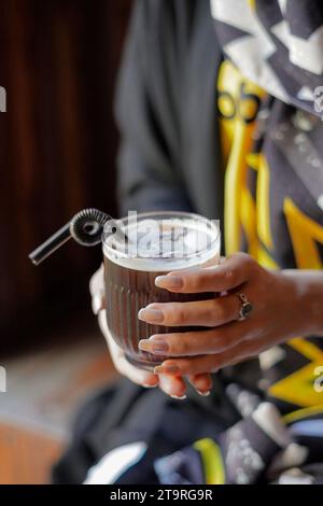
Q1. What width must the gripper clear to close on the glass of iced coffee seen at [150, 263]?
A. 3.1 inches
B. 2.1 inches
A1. A. 3.1 inches

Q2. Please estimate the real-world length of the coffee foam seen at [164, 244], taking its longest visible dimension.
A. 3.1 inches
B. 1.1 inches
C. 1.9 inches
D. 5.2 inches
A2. A. 3.1 inches

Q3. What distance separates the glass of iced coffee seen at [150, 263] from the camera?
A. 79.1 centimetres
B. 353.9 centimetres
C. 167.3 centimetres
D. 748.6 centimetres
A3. A. 79.1 centimetres

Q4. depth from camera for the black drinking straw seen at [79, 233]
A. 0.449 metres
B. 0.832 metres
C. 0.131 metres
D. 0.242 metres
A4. B. 0.832 metres

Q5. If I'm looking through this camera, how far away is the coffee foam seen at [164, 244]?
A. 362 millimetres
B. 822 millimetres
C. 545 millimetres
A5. B. 822 millimetres

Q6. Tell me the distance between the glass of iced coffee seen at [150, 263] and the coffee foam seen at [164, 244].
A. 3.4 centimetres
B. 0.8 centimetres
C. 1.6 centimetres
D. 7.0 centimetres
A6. A. 3.4 centimetres

